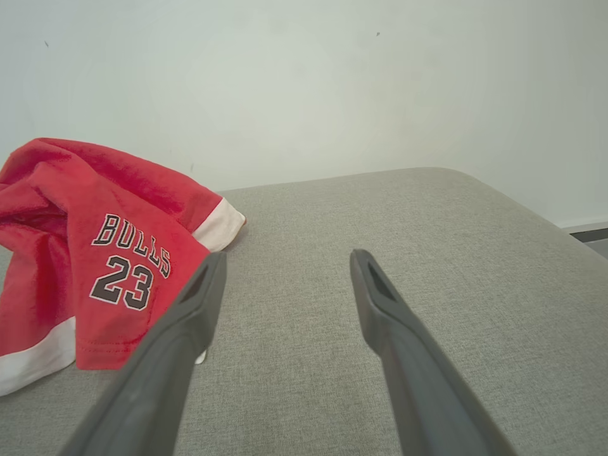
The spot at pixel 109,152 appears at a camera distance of 271 millimeters.
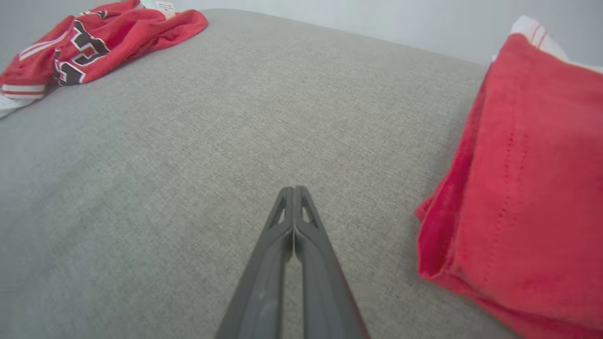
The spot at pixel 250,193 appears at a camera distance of 145 millimeters.
